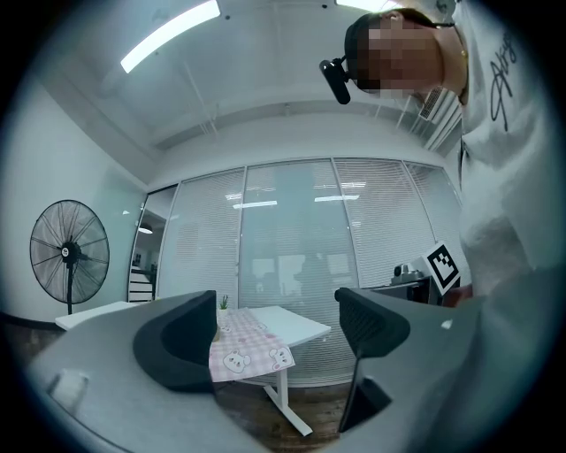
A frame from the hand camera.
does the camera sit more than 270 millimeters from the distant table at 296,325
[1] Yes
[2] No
[1] Yes

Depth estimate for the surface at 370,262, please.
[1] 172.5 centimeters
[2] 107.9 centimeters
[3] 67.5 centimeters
[2] 107.9 centimeters

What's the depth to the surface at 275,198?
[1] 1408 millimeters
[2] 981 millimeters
[1] 1408 millimeters

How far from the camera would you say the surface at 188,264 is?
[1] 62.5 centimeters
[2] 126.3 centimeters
[2] 126.3 centimeters

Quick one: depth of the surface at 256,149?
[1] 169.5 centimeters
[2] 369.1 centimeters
[1] 169.5 centimeters

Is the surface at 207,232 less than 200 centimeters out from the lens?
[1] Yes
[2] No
[1] Yes

